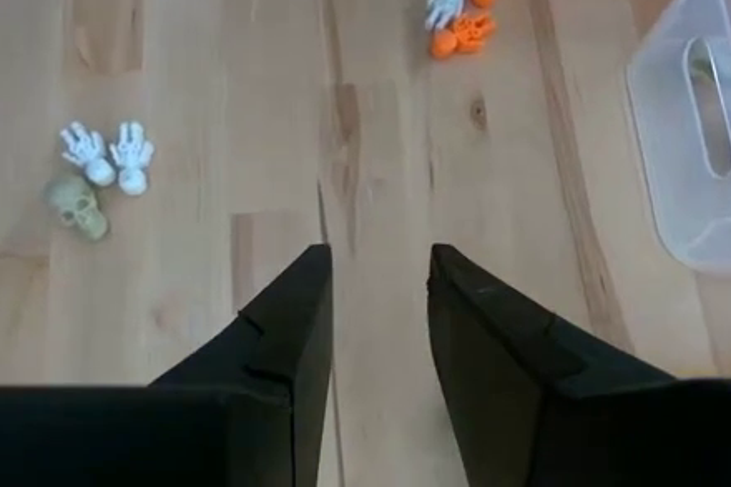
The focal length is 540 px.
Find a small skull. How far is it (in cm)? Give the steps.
Location: (70, 198)
Edge pixels: (55, 176), (98, 238)
Size in the image = √((98 - 55)² + (238 - 176)²) = 75 px
Real size ≈ 3.5 cm
Depth = focal length × real size / size in the image = 540 × 3.5 / 75 = 25.2 cm
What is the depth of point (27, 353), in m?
0.246
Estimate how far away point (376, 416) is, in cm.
24.0
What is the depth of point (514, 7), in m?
0.290
